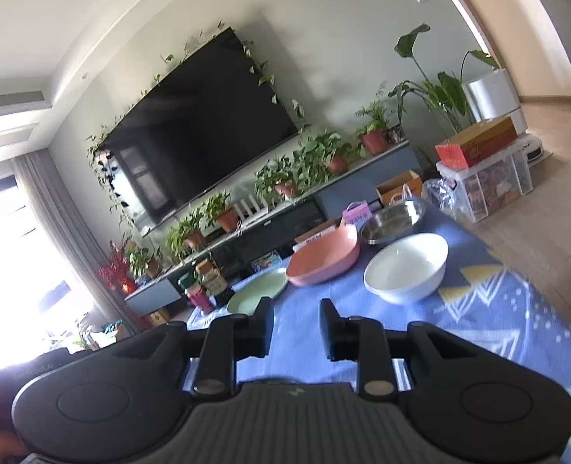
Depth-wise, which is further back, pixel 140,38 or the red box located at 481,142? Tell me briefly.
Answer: Pixel 140,38, by depth.
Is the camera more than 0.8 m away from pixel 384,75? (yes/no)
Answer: yes
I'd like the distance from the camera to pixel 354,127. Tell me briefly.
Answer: Its depth is about 1.60 m.
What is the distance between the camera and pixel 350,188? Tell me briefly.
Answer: Somewhere near 1.54 m.
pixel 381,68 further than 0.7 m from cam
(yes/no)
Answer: yes
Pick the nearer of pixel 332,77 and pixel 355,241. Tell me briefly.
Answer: Closer: pixel 355,241
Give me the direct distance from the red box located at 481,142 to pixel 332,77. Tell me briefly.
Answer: I get 0.96 m.
